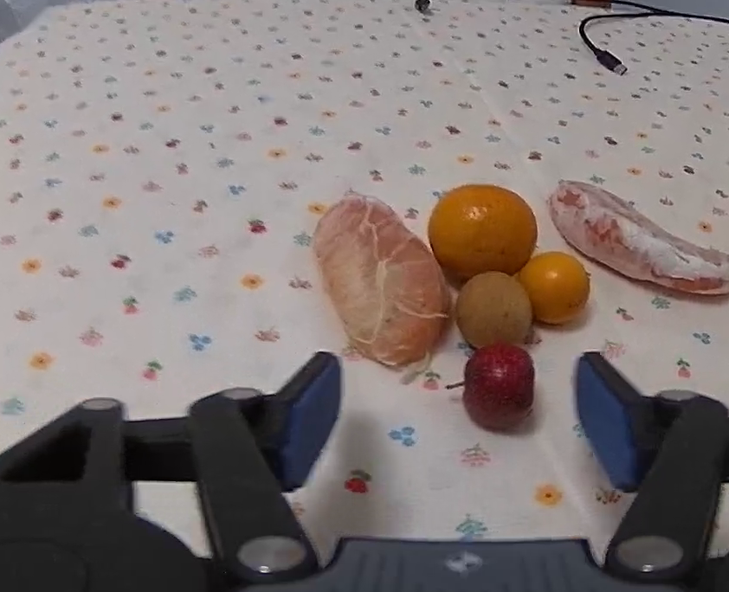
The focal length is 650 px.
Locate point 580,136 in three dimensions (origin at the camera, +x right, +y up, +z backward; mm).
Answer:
(114, 84, -321)

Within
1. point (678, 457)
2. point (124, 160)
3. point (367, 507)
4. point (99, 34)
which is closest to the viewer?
point (678, 457)

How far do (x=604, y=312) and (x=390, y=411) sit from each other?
0.09 m

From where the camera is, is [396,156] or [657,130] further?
[657,130]

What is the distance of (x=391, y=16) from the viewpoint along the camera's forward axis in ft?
1.46

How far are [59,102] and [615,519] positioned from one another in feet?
1.09

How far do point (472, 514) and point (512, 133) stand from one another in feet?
0.71

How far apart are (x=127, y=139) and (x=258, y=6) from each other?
0.689 feet

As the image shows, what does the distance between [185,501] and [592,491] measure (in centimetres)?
11.1

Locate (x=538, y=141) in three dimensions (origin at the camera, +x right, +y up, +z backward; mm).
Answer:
(88, 78, -313)

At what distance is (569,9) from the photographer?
1.635 ft

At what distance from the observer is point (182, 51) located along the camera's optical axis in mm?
378

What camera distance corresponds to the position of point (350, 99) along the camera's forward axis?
33.6 centimetres

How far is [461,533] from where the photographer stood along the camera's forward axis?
0.16 m

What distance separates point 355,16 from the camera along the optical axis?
44.2cm

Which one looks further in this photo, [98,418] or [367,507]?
[367,507]

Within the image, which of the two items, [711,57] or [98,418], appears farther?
[711,57]

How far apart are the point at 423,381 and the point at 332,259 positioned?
56 mm

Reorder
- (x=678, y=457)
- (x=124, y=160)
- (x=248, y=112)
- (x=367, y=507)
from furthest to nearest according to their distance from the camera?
(x=248, y=112), (x=124, y=160), (x=367, y=507), (x=678, y=457)

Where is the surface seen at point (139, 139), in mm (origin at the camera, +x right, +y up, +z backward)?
(-111, 72, -294)

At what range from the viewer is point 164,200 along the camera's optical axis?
260 millimetres

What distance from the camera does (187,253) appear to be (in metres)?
0.24

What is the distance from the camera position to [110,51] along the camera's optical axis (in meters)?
0.38
